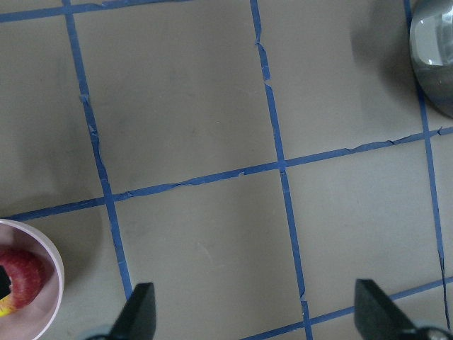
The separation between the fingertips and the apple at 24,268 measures 32.6 cm.
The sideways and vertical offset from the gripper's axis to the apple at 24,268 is 24.4 cm left and 7.3 cm down.
